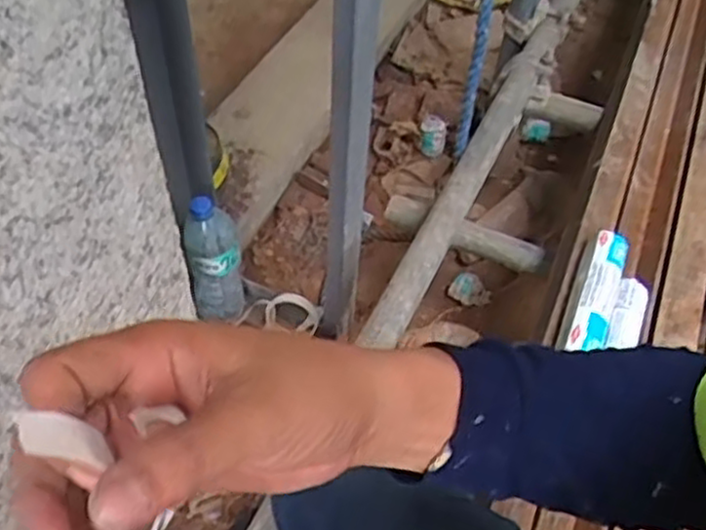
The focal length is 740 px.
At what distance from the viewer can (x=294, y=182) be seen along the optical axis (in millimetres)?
1533

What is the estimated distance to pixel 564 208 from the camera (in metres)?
1.472

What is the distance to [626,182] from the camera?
1118 millimetres

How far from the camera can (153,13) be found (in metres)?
0.860

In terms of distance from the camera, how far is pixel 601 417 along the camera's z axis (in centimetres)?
36.4

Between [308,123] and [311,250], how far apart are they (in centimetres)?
32.4

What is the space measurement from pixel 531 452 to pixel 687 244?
76.5 cm

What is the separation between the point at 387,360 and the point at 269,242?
116.8cm

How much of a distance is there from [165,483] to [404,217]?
1.001 m

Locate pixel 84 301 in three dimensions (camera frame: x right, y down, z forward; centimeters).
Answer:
(-28.8, 3.9, 79.3)

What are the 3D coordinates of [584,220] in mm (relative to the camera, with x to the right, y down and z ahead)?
(326, -63, 1043)

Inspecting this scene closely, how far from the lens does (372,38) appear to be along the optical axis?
29.11 inches

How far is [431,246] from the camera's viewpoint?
1.009m

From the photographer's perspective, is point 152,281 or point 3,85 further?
point 152,281

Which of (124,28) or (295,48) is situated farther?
(295,48)

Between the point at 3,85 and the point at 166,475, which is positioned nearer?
the point at 166,475

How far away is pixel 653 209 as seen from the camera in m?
1.103

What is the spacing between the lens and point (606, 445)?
363 mm

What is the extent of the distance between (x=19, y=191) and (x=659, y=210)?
87.8cm

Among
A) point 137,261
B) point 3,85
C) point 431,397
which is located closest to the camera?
point 431,397

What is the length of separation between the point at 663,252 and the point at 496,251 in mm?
245

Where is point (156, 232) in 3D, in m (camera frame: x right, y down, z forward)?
(-0.235, -0.039, 0.884)

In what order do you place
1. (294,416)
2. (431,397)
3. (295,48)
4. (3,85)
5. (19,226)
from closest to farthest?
(294,416) < (431,397) < (3,85) < (19,226) < (295,48)
